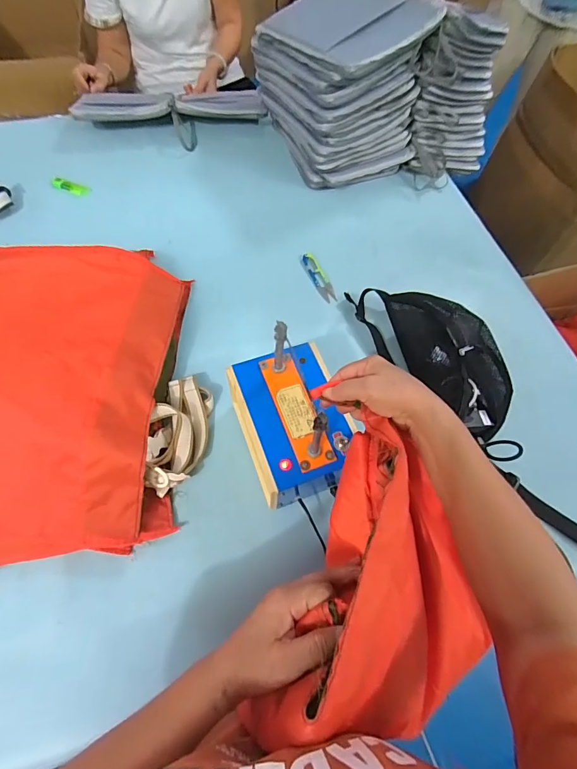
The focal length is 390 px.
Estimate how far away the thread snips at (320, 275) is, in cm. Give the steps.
Endpoints: (305, 253), (334, 301)
Real size ≈ 10.8 cm
Size in the image = √((334 − 305)² + (301 − 253)²) = 56 px
Depth = focal length × real size ÷ size in the image = 390 × 10.8 ÷ 56 = 75.2 cm
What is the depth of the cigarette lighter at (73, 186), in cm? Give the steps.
Endpoints: (51, 180), (88, 193)
Real size ≈ 8.2 cm
Size in the image = √((88 − 51)² + (193 − 180)²) = 39 px
Depth = focal length × real size ÷ size in the image = 390 × 8.2 ÷ 39 = 82.0 cm
